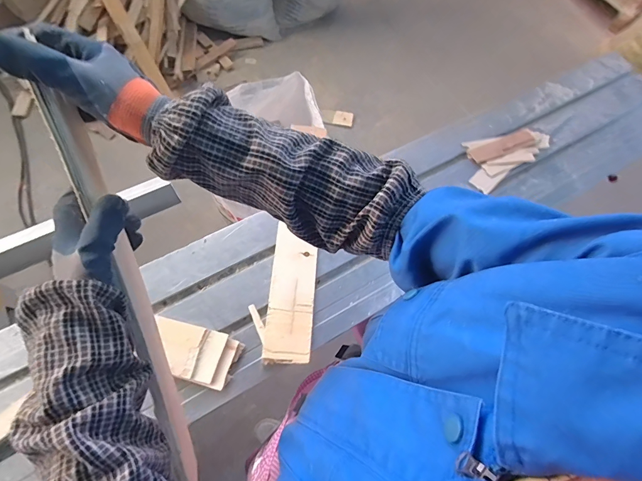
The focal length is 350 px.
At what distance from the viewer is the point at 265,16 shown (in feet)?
6.318

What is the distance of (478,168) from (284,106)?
586 millimetres

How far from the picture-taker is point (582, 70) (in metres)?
1.092

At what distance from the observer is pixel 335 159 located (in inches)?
13.39

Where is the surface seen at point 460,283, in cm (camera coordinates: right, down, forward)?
(10.7, 3.3, 26.8)

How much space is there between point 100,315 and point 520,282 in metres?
0.331

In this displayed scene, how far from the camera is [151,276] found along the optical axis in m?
0.702

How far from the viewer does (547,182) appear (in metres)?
0.900

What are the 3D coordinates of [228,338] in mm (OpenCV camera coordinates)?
(-171, 182, 649)

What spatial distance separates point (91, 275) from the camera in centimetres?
30.5

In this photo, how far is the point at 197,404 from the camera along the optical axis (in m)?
0.592

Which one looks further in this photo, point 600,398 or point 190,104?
point 190,104

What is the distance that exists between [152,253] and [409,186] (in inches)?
44.82

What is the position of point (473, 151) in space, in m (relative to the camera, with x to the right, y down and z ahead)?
(0.385, -0.224, 0.882)

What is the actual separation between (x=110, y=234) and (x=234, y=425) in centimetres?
41.5

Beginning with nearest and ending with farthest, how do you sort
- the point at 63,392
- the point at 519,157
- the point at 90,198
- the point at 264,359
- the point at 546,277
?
the point at 546,277
the point at 63,392
the point at 90,198
the point at 264,359
the point at 519,157

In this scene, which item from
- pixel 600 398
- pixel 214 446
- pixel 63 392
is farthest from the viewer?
pixel 214 446

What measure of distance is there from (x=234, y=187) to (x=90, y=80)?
14.2cm

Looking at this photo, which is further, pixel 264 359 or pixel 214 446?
pixel 264 359

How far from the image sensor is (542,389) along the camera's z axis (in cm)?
13.8

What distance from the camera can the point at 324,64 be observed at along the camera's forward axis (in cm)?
187.2

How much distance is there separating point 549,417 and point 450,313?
0.393 ft

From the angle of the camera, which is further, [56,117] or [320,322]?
[320,322]
